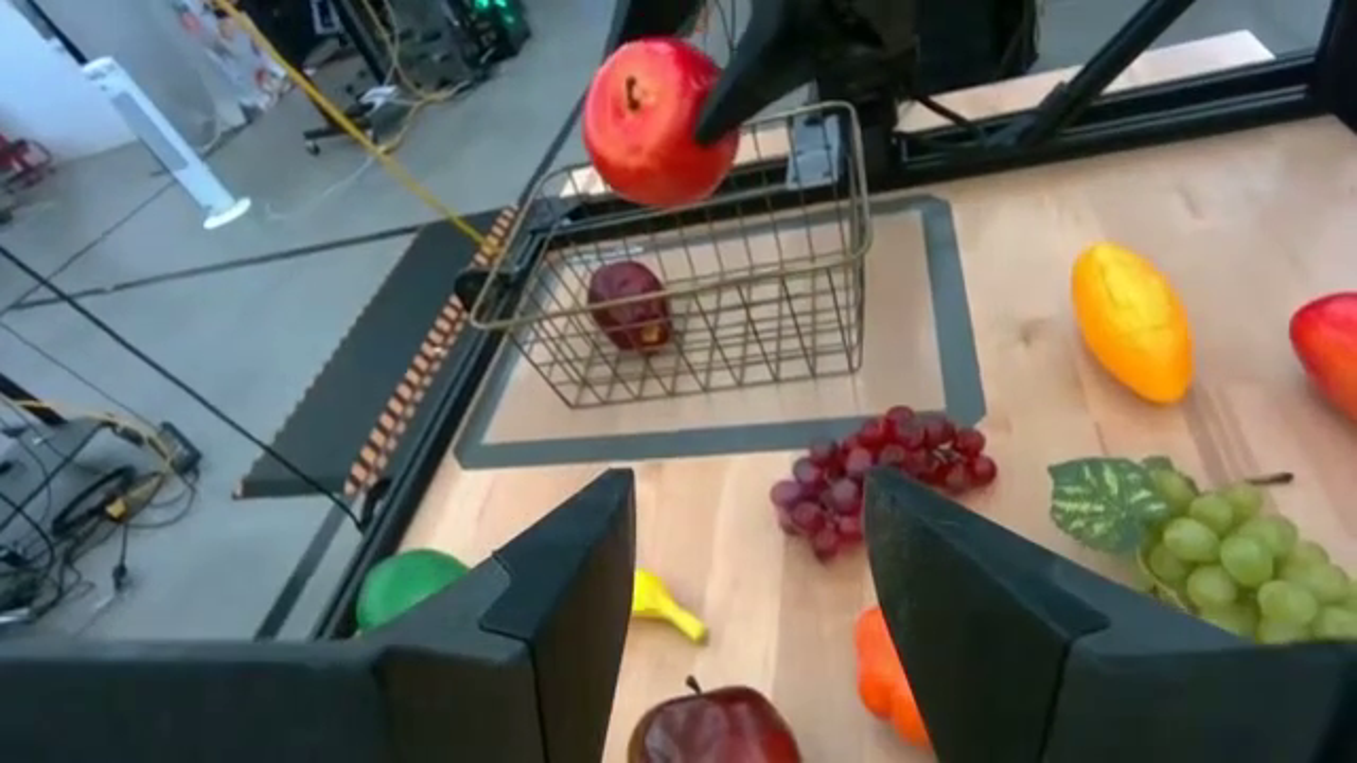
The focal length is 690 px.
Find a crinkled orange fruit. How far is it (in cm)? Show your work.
Position in the image: (1129, 308)
Edge pixels: (1086, 252), (1182, 395)
Span in the image = √((1182 - 1086)² + (395 - 252)²) = 172 px
Actual span ≈ 10.7 cm
Distance = focal length · actual span / span in the image = 690 · 10.7 / 172 = 42.9 cm
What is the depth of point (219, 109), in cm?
477.8
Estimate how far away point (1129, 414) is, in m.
0.41
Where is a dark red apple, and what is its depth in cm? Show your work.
Position in the image: (632, 321)
Edge pixels: (616, 263), (642, 351)
Span in the image = √((642 - 616)² + (351 - 263)²) = 92 px
Actual span ≈ 7.8 cm
Distance = focal length · actual span / span in the image = 690 · 7.8 / 92 = 58.5 cm
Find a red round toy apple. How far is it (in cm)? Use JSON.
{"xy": [662, 170], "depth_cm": 33.1}
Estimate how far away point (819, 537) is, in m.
0.39
